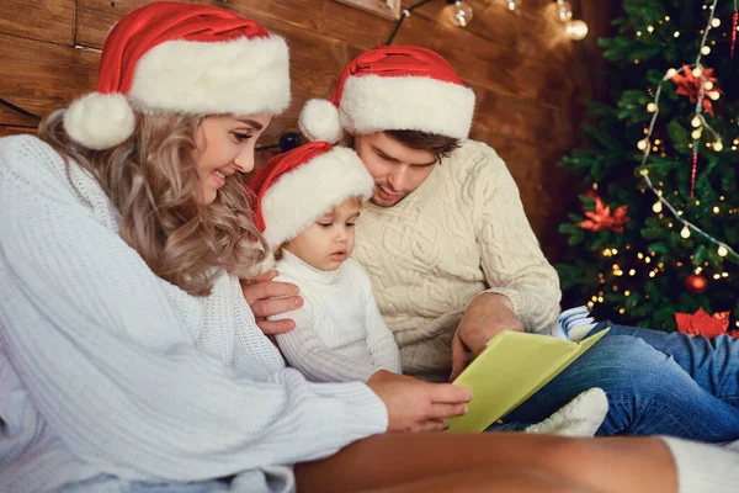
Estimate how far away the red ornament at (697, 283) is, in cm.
274.8
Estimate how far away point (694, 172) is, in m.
2.744
